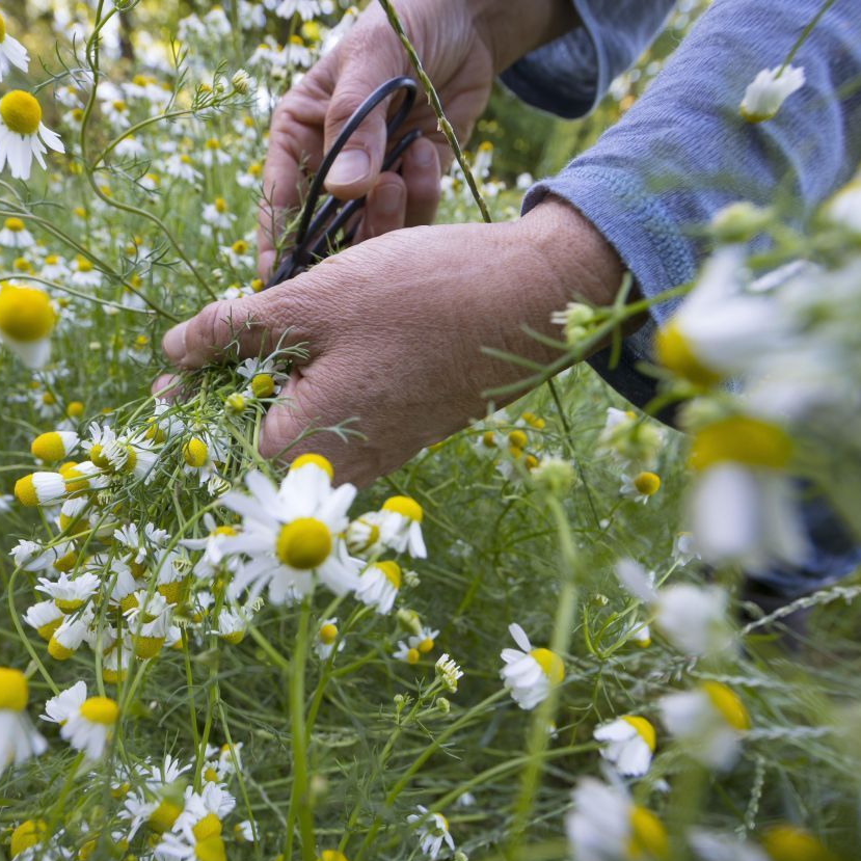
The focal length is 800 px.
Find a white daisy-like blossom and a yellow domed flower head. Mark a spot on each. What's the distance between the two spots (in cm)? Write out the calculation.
White daisy-like blossom: at (291, 534), depth ~ 13.8 cm
Yellow domed flower head: at (24, 322), depth ~ 13.0 cm
Difference across the image ~ 5.6 cm
Depth difference = 13.8 - 13.0 = 0.8 cm
Total distance = sqrt(difference across the image**2 + depth difference**2) = sqrt(5.6**2 + 0.8**2) = 5.7 cm
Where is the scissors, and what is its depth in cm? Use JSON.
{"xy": [335, 211], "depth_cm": 28.4}
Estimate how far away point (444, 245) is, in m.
0.213
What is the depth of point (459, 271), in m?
0.209
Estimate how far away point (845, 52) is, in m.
0.218
